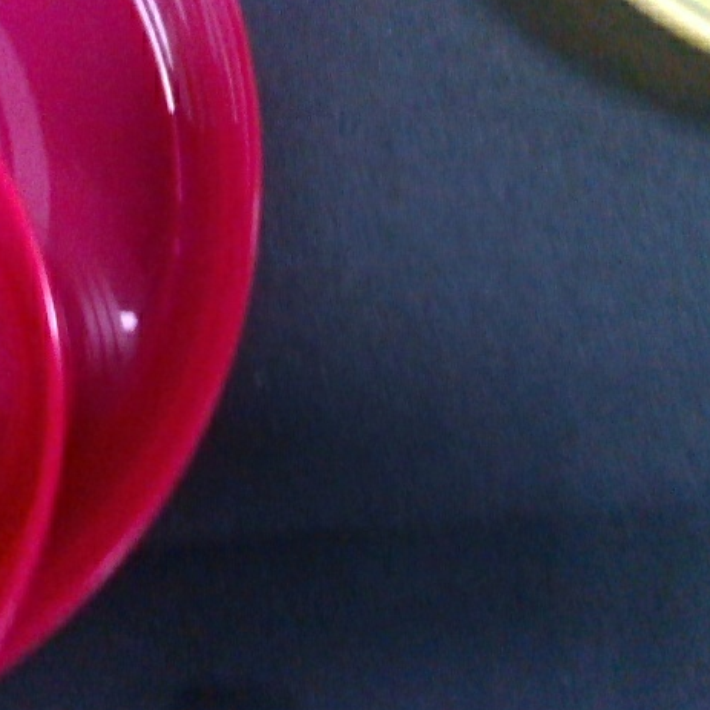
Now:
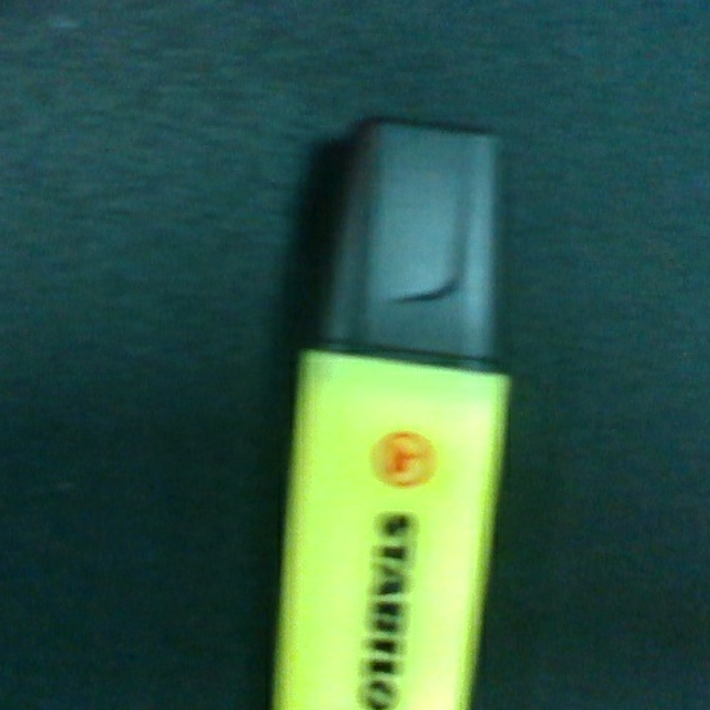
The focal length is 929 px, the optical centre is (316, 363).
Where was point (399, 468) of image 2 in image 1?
out of view
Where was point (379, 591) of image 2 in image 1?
out of view
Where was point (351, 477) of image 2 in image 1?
out of view
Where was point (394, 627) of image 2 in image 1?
out of view
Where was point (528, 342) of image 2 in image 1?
out of view
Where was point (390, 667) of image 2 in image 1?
out of view
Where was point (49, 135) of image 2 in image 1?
out of view
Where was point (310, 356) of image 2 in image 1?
out of view
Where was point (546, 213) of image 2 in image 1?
out of view
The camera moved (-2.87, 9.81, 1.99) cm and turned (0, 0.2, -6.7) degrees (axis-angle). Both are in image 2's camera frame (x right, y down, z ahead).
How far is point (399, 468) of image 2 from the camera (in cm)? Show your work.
Match in image 1: out of view, so can't triangulate
Depth by eye: about 12.1 cm
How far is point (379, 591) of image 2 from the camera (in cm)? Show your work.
Match in image 1: out of view, so can't triangulate
Depth by eye: about 12.2 cm
